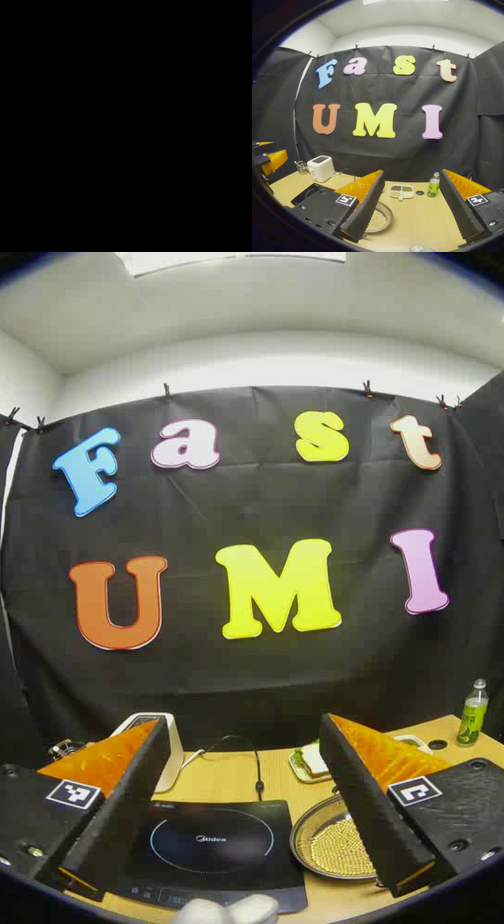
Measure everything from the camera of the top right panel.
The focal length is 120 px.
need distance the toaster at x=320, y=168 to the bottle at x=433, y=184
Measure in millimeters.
733 mm.
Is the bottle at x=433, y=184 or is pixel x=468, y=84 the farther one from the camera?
Pixel x=468, y=84.
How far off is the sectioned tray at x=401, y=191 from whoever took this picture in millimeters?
590 mm.
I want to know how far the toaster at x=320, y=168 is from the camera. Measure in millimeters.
673 mm.
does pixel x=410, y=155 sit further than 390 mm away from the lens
Yes.
